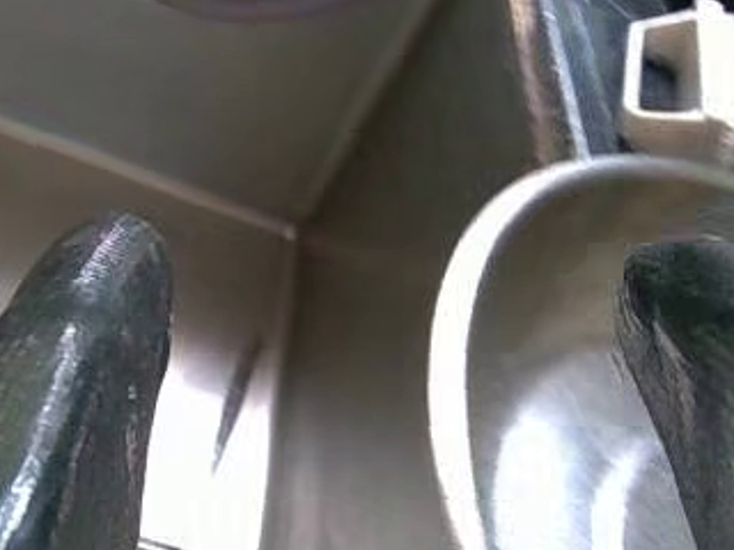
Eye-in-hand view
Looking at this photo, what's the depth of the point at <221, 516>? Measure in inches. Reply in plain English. 16.1 in.
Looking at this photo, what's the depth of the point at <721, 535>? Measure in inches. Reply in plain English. 3.4 in.
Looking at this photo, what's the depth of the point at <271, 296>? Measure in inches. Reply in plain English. 19.6 in.
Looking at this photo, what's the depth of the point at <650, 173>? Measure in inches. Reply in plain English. 7.1 in.
